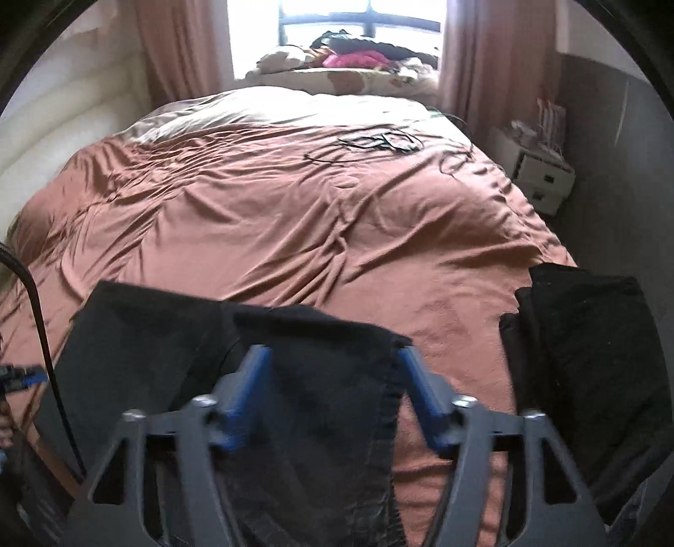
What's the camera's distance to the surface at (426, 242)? roughly 38.6 centimeters
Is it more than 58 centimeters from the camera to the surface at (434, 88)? yep
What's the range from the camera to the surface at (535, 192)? roughly 113.2 centimeters
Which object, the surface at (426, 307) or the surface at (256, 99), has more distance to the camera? the surface at (256, 99)
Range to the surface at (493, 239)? roughly 37.3 centimeters
